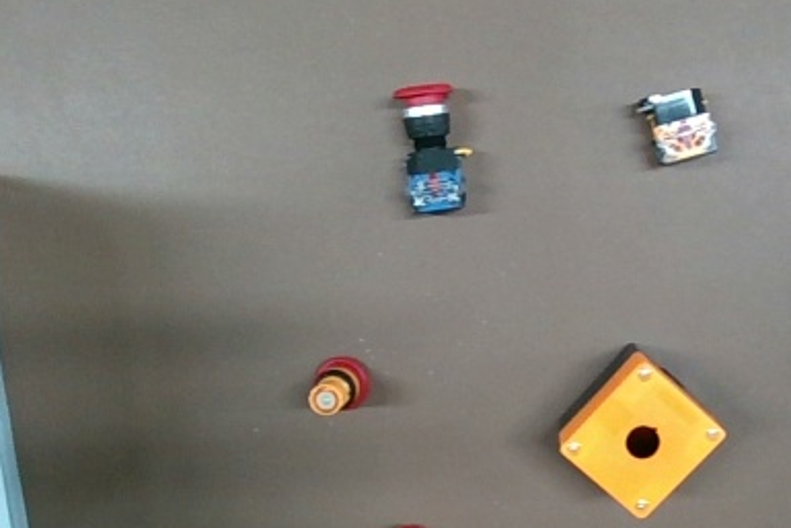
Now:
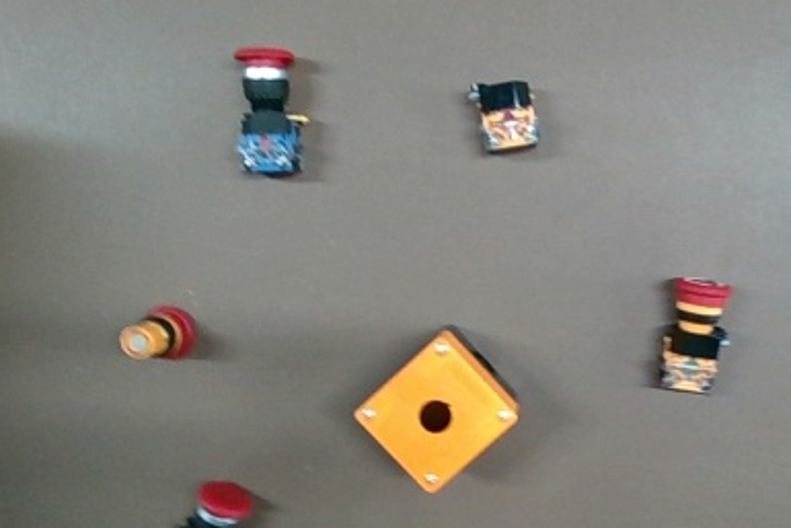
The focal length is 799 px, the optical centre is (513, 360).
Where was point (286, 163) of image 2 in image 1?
[456, 199]
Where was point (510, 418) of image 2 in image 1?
[719, 434]
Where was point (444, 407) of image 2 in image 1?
[651, 432]
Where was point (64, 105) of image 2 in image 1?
[217, 165]
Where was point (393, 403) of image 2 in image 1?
[598, 433]
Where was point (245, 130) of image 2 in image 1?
[412, 171]
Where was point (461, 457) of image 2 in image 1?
[672, 479]
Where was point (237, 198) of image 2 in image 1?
[402, 239]
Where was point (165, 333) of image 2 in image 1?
[347, 386]
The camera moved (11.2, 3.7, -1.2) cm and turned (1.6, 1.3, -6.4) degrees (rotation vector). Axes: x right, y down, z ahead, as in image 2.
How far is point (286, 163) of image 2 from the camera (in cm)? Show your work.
Same point in image 1: (456, 199)
Lens distortion: small
Corrected for the turn = (456, 199) rotated by (-1.6, -1.3, 6.4) degrees = (455, 215)
Parallax in x = 455 - 286 = 169 px
Pixels from centre = 455 - 513 = -58 px
Depth = (focal length * move right - pixels from centre * move ahead) / parallax = (799 * 11.2 - (-58) * (-1.2)) / 169 = (8948.8 - 69.6) / 169 = 8879.2 / 169 = 52.5 cm
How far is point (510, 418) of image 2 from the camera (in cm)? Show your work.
Same point in image 1: (719, 434)
Lens distortion: small
Corrected for the turn = (719, 434) rotated by (-1.6, -1.3, 6.4) degrees = (690, 478)
Parallax in x = 690 - 510 = 180 px
Pixels from centre = 690 - 513 = 177 px
Depth = (focal length * move right - pixels from centre * move ahead) / parallax = (799 * 11.2 - 177 * (-1.2)) / 180 = (8948.8 - (-212.4)) / 180 = 9161.2 / 180 = 50.9 cm
